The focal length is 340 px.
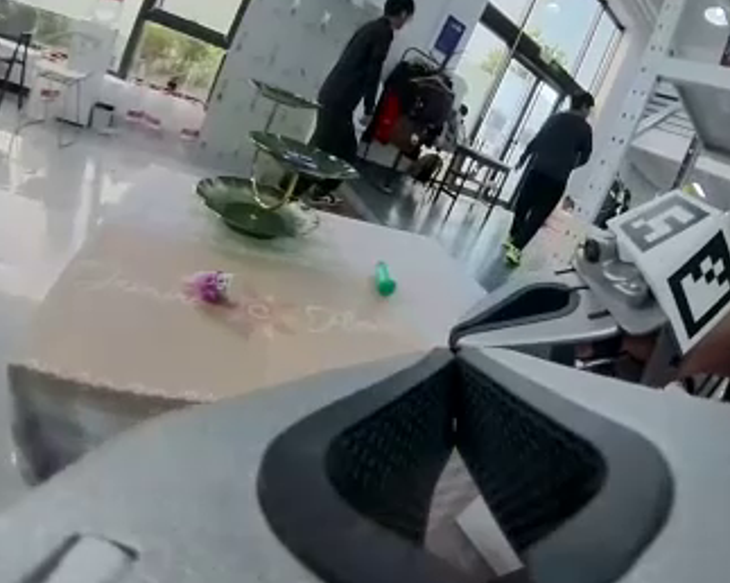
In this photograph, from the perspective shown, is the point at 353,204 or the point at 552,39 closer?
the point at 353,204

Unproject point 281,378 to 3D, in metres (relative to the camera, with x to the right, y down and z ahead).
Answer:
(-0.096, 0.101, 0.418)

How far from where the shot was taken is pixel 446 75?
310.3cm

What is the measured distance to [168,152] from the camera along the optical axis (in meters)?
2.695

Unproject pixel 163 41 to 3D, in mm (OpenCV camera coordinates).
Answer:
(-2108, -2175, 2635)

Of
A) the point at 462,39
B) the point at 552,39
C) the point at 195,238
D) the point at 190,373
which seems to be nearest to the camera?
the point at 190,373

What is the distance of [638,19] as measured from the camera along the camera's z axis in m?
3.520

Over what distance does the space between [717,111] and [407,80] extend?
3094mm

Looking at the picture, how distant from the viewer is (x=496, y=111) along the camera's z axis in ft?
13.745

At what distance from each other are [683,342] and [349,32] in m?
3.342

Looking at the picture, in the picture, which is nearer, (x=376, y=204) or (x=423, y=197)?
(x=376, y=204)

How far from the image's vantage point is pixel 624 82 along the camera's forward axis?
13.810 ft

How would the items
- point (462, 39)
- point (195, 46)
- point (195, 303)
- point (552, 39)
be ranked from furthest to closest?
point (552, 39) → point (462, 39) → point (195, 46) → point (195, 303)

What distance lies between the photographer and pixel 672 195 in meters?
0.175

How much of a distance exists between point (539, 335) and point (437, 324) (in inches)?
17.27

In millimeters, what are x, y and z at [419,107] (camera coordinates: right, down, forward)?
(479, -1803, 3016)

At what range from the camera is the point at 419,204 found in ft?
11.804

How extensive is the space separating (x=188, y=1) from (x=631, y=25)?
23.376 feet

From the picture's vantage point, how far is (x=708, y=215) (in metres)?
0.135

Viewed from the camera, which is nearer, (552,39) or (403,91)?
(403,91)

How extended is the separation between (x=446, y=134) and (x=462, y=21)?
1428 mm

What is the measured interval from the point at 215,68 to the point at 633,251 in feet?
12.652

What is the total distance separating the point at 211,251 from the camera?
571 mm
